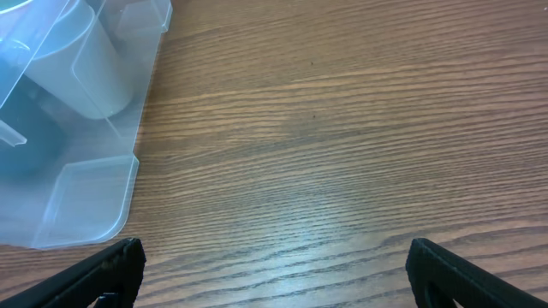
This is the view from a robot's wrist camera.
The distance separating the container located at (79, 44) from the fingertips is 20.6 centimetres.
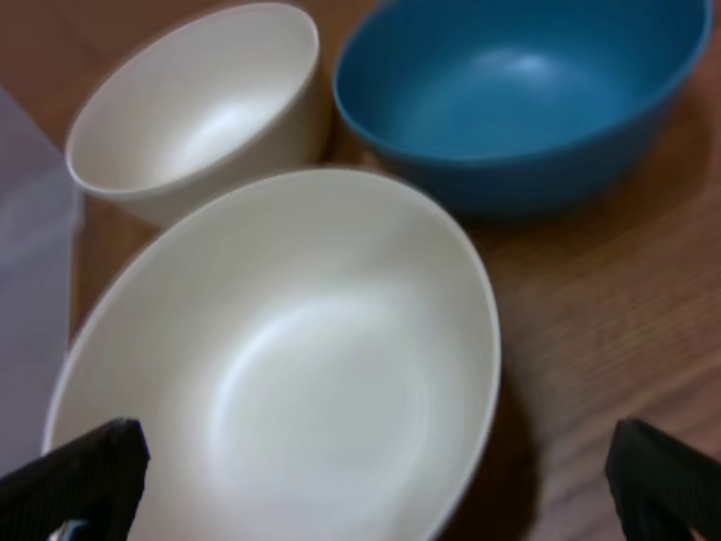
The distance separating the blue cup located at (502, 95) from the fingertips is 24.3 centimetres.
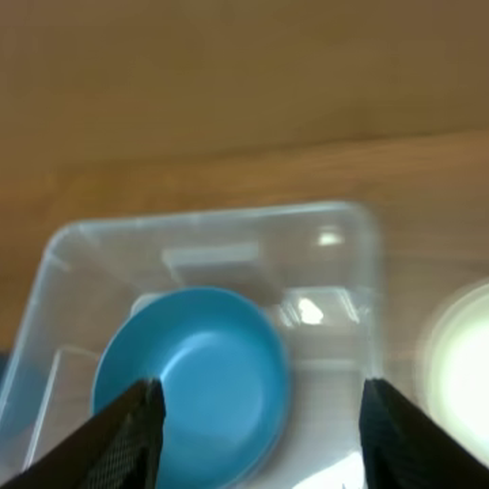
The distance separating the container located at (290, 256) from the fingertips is 30.8 centimetres.
